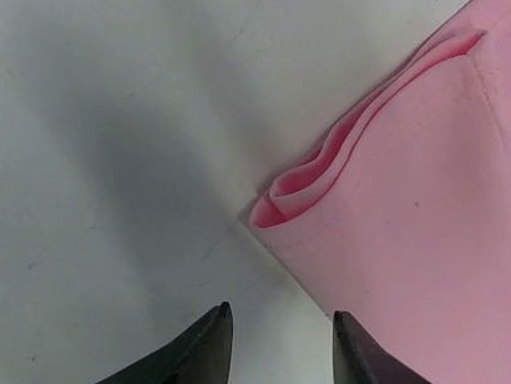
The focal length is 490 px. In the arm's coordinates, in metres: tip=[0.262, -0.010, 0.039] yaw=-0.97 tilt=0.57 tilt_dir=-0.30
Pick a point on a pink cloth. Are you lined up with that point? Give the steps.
Pink cloth: at (497, 211)
Going straight down, the gripper lands at: (244, 268)
Gap right in the picture ≈ 0.115 m
Gap up in the picture ≈ 0.002 m
Picture right, in the arm's axes = (cos(yaw), sin(yaw)) = (cos(-0.97), sin(-0.97)) = (0.565, -0.825)
Picture up, in the arm's axes = (-sin(yaw), cos(yaw)) = (0.825, 0.565)
Move = gap right · picture right + gap up · picture up = 0.115 · (0.565, -0.825) + 0.002 · (0.825, 0.565) = (0.067, -0.094) m
New position = tip + move = (0.262, -0.010) + (0.067, -0.094) = (0.329, -0.104) m
Distance to move = √(0.067² + (-0.094)²) = 0.115 m
Lined up (within 0.02 m)? 0.115 ≥ 0.02, so no
